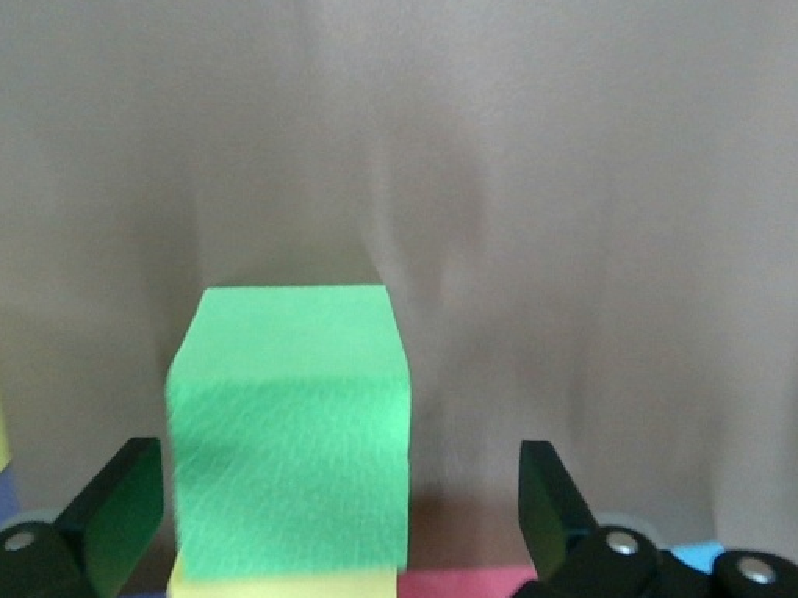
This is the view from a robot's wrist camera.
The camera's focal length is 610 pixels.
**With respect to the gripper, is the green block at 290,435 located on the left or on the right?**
Left!

